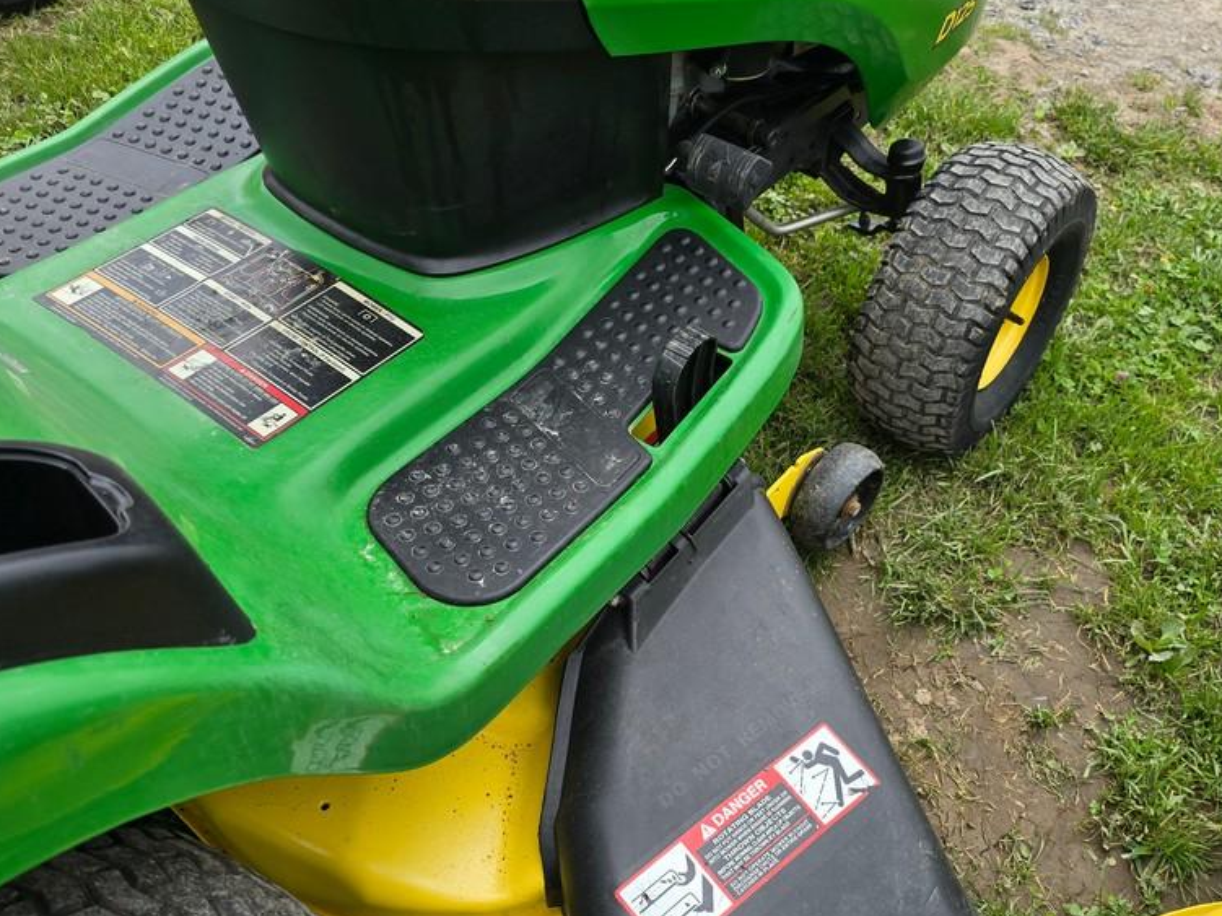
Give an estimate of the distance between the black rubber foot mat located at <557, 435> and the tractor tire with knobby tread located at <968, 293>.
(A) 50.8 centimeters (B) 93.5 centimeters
A
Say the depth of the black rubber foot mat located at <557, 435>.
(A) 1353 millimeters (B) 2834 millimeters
A
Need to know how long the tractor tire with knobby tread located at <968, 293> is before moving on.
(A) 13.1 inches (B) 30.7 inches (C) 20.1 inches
A
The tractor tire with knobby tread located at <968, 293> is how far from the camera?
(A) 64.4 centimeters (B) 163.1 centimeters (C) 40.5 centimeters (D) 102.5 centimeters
B
